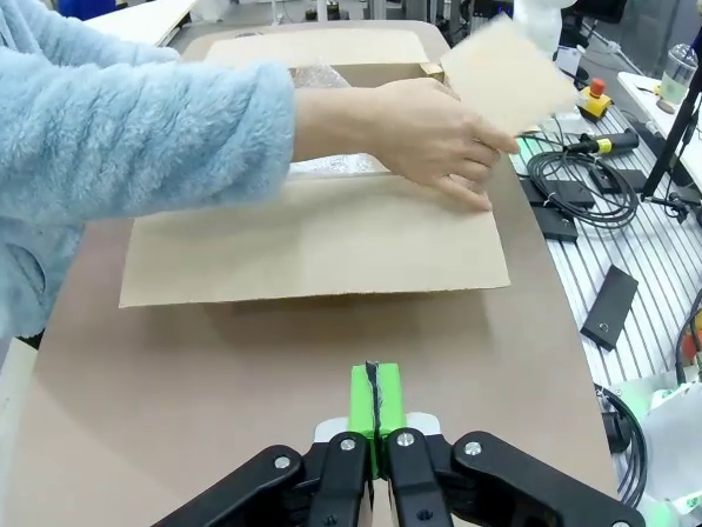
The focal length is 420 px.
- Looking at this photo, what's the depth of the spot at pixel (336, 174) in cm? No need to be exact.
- about 40 cm
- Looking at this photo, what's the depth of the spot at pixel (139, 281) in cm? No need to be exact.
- about 35 cm
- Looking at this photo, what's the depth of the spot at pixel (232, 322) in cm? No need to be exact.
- about 41 cm
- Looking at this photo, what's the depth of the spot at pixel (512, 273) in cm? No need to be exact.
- about 45 cm
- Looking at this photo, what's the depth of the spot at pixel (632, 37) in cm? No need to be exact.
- about 280 cm
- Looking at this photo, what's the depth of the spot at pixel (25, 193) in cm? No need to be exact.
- about 25 cm
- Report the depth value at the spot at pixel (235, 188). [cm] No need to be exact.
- about 29 cm
